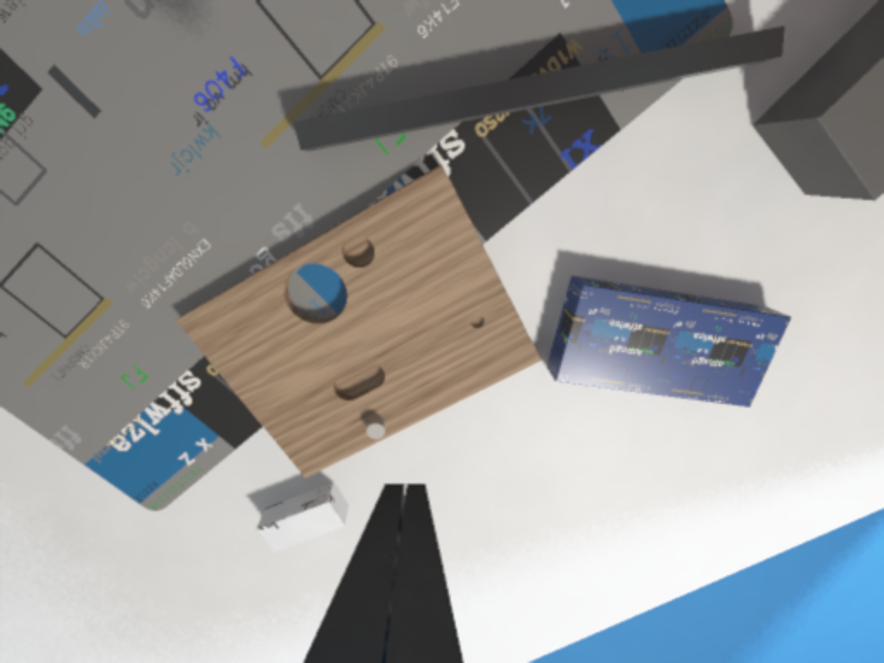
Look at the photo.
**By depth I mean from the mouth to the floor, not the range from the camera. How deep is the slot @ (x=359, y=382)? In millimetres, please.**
8

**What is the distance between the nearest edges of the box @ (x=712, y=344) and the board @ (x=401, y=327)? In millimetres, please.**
8

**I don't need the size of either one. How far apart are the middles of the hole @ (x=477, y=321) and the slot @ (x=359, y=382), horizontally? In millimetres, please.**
92

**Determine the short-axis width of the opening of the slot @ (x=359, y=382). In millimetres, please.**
20

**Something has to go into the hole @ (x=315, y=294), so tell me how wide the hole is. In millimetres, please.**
40

